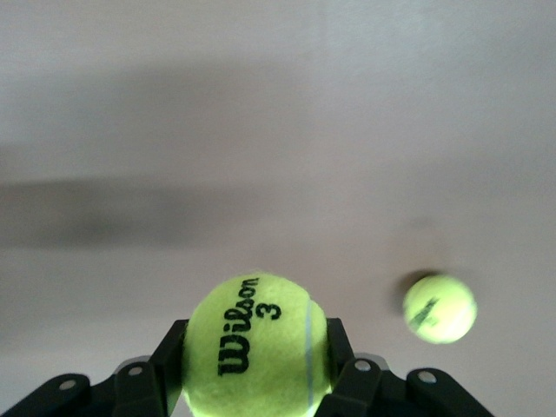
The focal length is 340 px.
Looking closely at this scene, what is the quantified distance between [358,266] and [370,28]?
235 millimetres

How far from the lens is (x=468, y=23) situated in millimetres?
277

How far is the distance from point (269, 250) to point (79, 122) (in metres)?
0.218

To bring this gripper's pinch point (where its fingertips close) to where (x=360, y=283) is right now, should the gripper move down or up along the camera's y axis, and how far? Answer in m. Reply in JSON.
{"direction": "down", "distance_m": 0.025}

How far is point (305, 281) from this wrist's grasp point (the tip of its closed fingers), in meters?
0.222

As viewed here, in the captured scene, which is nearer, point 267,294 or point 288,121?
point 267,294

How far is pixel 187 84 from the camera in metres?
0.290

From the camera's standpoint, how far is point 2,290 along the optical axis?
37.2 centimetres

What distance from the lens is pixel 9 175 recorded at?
0.318 m

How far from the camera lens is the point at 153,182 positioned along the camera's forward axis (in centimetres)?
32.6

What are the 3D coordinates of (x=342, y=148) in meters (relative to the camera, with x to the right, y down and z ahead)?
(0.059, -0.058, 0.318)

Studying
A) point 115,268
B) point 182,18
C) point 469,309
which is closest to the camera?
point 182,18

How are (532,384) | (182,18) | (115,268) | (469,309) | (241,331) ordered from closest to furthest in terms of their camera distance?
(241,331)
(182,18)
(469,309)
(115,268)
(532,384)

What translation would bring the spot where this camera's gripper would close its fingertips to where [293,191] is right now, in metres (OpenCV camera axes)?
(0.024, -0.078, 0.171)

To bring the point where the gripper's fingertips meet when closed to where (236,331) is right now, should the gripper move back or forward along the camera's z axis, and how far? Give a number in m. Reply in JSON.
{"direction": "back", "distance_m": 0.040}

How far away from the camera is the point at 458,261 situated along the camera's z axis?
0.378 metres

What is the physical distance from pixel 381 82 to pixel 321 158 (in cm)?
8.5

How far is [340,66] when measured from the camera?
0.288 m

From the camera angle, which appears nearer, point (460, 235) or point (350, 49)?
point (350, 49)

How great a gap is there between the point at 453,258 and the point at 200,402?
1.115ft

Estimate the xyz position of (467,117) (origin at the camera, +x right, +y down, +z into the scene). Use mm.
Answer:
(174, -86, 310)

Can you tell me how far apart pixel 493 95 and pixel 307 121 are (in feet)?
0.559

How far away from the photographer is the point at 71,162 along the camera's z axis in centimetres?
31.4

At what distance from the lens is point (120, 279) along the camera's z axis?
1.217ft

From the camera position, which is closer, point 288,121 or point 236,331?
point 236,331

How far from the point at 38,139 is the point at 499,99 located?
1.388ft

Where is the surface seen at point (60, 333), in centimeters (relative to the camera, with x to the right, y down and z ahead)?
(-26.4, 14.8, 40.0)
